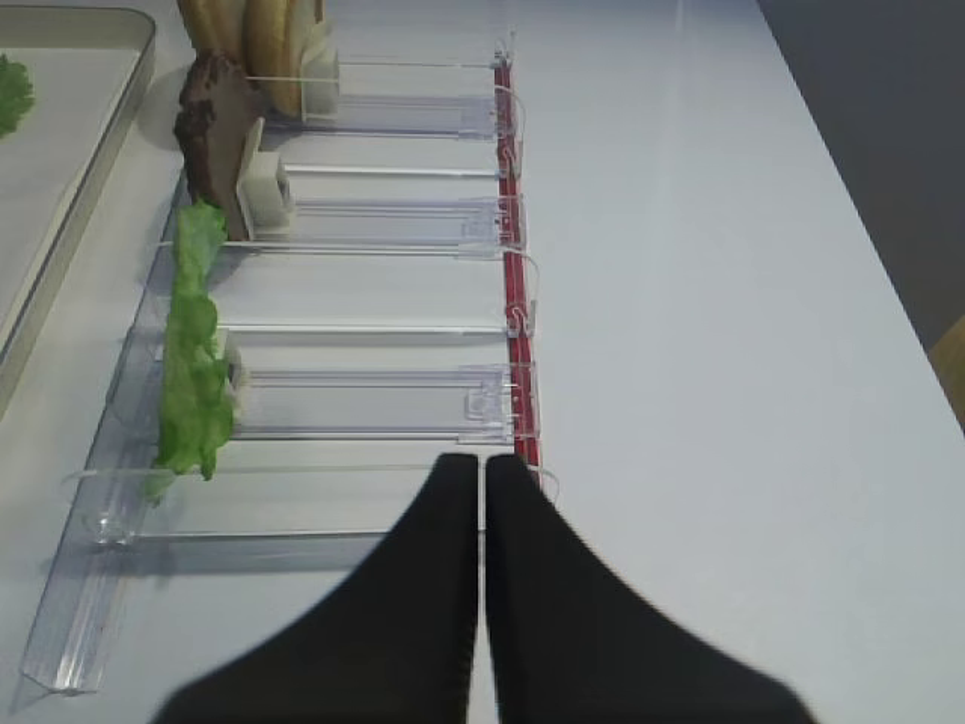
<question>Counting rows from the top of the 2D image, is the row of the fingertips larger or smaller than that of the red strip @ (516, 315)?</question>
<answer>larger</answer>
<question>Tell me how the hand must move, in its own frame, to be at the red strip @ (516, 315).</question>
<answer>17 mm right, 59 mm down, 248 mm forward</answer>
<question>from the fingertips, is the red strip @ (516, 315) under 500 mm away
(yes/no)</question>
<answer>yes</answer>
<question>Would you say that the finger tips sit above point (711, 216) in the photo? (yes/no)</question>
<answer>no</answer>
